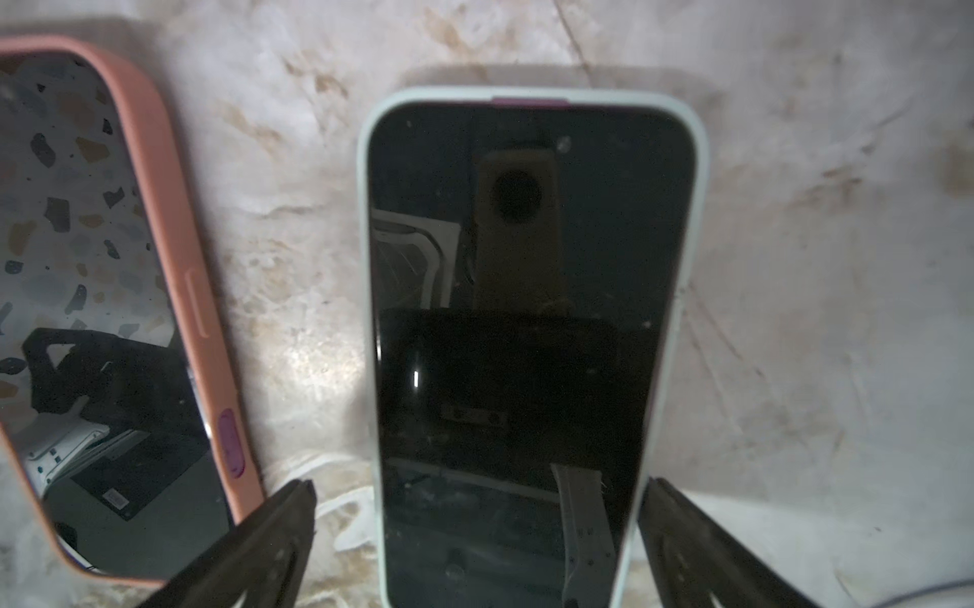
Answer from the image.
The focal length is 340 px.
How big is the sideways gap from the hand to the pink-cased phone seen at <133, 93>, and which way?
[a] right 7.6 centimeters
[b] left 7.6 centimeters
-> [b]
